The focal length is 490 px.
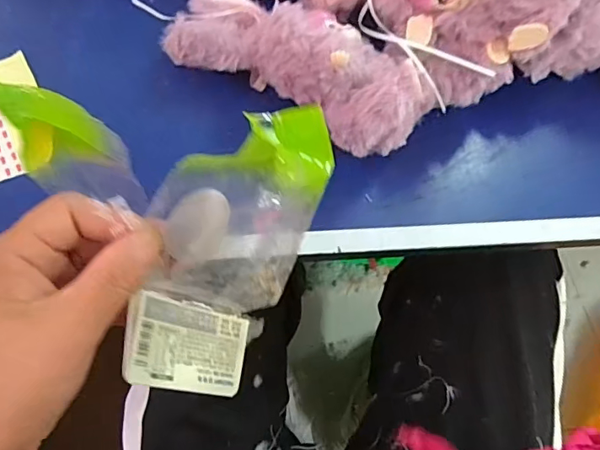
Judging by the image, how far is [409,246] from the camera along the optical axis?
1.332 feet

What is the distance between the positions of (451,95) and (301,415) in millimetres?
608

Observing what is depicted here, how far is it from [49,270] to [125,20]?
1.098 feet

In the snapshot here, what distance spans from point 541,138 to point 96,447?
0.59m

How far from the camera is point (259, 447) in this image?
431 mm

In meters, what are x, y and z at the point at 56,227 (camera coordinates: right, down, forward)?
(-0.110, 0.001, 0.207)

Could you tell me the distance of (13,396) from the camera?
176mm

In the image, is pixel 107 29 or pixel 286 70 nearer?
pixel 286 70

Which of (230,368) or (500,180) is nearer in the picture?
(230,368)

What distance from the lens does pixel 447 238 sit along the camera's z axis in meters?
0.42

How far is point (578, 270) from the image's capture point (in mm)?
1034

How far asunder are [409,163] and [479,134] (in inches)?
3.04

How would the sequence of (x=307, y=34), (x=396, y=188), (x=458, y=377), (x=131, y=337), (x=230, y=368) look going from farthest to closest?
(x=458, y=377) → (x=396, y=188) → (x=307, y=34) → (x=230, y=368) → (x=131, y=337)

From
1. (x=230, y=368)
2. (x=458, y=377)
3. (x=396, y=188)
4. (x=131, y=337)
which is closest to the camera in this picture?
(x=131, y=337)

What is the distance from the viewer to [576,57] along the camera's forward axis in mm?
444

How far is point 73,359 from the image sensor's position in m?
0.19

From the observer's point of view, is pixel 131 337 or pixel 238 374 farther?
pixel 238 374

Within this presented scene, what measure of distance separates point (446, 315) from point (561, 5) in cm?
27.3

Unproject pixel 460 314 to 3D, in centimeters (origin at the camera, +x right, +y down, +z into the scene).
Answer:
(14.8, 8.7, 49.4)

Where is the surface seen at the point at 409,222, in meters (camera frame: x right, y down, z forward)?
(0.087, -0.001, 0.423)

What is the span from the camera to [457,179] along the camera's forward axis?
0.45m

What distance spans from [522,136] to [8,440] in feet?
1.47

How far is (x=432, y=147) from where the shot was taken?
44.7 cm
